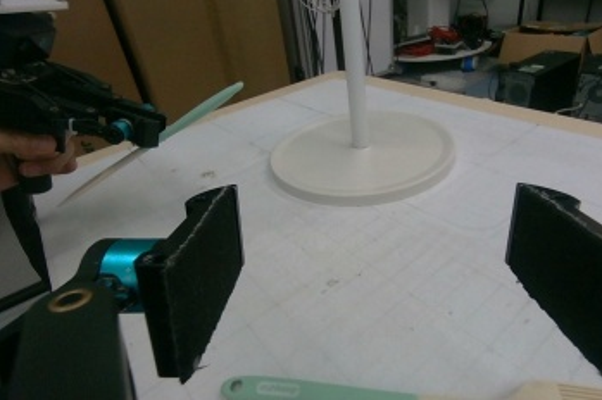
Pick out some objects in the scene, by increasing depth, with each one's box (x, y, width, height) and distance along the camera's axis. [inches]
- white round stand: [271, 112, 184, 93], 15.7 in
- black computer tower: [502, 50, 78, 62], 61.3 in

